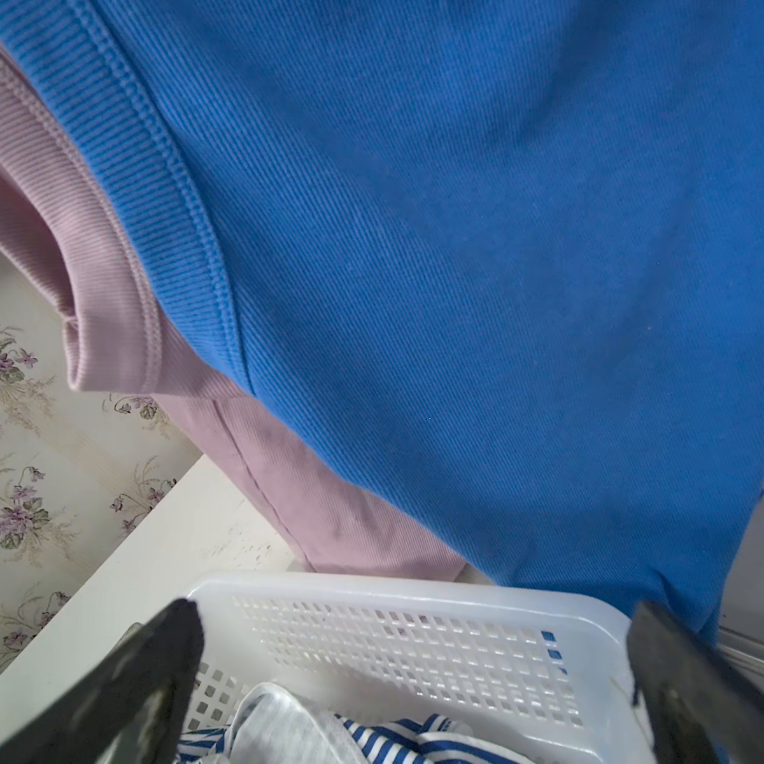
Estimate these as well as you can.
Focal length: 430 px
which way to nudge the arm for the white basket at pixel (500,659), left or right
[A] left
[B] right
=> [B] right
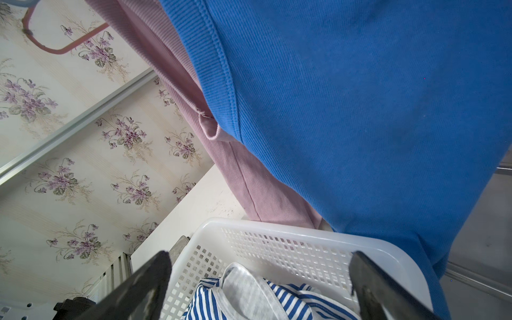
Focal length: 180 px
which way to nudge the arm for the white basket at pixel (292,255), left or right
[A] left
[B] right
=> [B] right
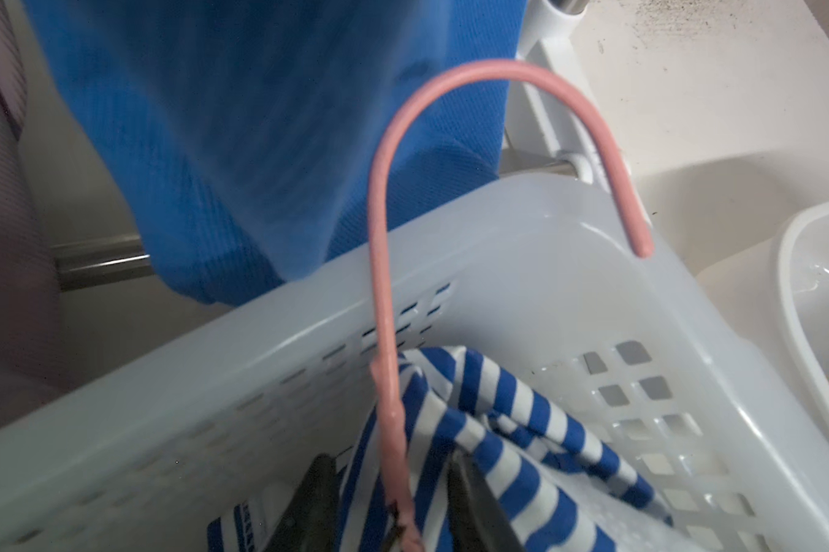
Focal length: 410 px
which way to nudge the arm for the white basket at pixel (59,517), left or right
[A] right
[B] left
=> [B] left
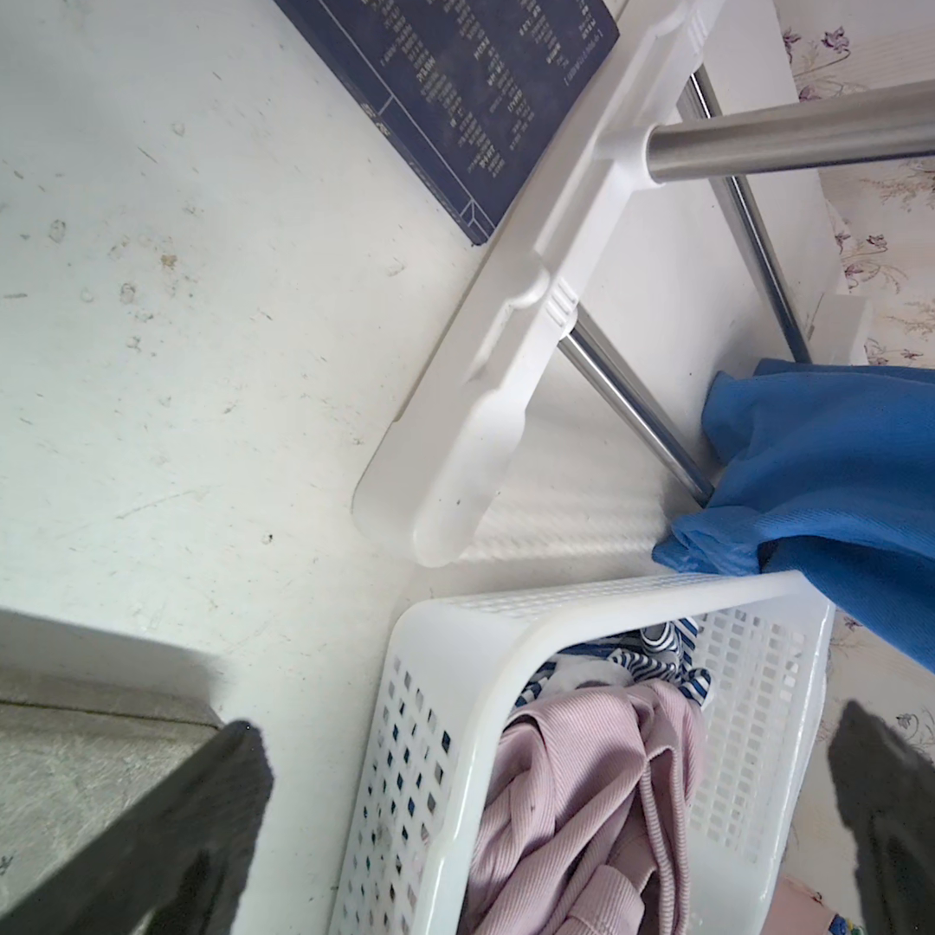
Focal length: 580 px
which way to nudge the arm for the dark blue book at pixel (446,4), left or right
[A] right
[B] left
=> [B] left
